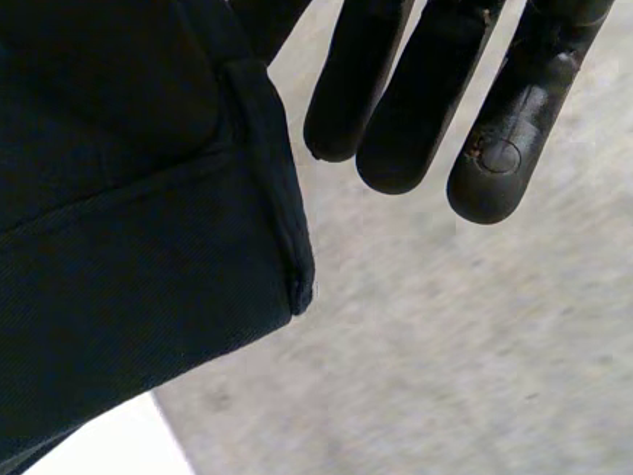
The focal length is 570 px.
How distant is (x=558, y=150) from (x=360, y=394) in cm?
33.9

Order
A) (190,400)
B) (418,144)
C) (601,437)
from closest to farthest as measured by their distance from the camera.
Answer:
(418,144) < (601,437) < (190,400)

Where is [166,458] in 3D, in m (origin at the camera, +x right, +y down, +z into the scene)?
(-0.167, 0.245, 0.645)

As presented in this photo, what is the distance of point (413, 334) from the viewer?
2.066ft

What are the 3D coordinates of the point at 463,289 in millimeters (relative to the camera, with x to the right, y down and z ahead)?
(158, 56, 620)

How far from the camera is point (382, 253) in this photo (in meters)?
0.646

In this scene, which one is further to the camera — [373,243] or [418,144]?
[373,243]

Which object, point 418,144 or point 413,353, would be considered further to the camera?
point 413,353

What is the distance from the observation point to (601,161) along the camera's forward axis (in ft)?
1.959

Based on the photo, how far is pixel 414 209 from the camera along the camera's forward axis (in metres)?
0.642

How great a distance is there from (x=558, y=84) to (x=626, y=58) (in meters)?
0.582

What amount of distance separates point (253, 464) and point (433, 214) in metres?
0.348

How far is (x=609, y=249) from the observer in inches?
23.16

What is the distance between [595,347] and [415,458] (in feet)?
0.713

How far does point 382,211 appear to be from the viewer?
651mm

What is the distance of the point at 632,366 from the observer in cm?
57.3

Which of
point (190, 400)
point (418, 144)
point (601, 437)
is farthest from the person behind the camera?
point (190, 400)

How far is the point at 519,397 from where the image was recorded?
1.958ft

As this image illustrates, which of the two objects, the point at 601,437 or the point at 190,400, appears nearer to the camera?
the point at 601,437

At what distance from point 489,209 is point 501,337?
525mm

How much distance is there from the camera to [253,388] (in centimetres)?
66.9

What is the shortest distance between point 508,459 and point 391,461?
4.74 inches

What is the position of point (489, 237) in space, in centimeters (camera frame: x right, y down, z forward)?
(18.7, 0.0, 61.9)
